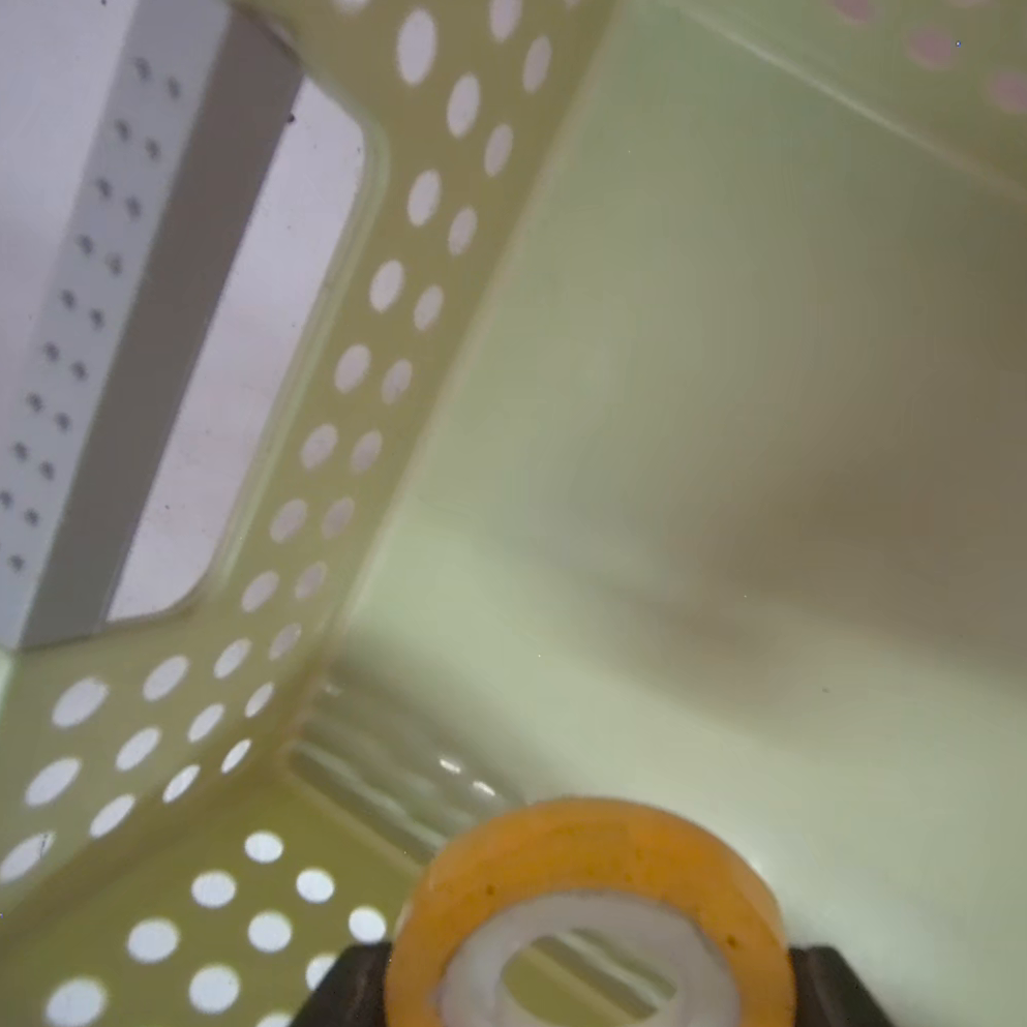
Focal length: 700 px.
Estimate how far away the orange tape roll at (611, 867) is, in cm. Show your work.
Actual span ≈ 5.0 cm
Edge pixels: (387, 975), (792, 975)
Span in the image = 792 - 387 = 405 px
Depth = focal length · actual span / span in the image = 700 · 5.0 / 405 = 8.6 cm
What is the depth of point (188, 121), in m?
0.088
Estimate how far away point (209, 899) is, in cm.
15.2
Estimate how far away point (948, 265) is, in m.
0.142
